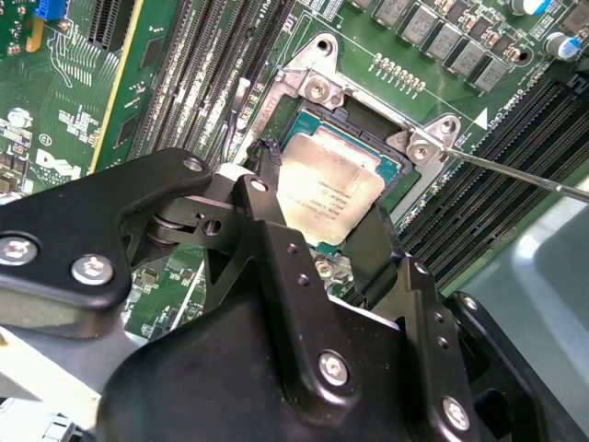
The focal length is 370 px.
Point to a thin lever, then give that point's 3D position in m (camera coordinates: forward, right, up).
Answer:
[515,176], at (0.107, 0.066, 0.012)

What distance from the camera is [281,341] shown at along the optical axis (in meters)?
0.069

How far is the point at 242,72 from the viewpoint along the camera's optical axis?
132 millimetres

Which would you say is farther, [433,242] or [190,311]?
[190,311]

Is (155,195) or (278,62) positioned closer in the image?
(155,195)

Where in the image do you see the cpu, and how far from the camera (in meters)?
(332, 180), 0.146 meters

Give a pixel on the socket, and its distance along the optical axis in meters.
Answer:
(355,121), 0.141 meters

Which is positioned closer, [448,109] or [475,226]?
[448,109]

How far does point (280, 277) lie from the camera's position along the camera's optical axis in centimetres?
7.8

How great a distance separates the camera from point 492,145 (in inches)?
5.49

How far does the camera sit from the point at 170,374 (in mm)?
57

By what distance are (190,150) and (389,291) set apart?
9.4 centimetres

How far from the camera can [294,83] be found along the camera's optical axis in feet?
0.437

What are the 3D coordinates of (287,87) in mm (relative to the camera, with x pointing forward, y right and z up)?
(134, -2, 48)

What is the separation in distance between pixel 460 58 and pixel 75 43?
0.446 feet

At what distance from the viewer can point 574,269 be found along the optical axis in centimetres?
14.3

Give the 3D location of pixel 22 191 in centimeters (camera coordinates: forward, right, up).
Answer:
(16.7, -12.5, 1.2)

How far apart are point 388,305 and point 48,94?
149 millimetres

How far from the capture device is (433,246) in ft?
0.555

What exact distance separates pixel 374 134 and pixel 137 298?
15.3cm
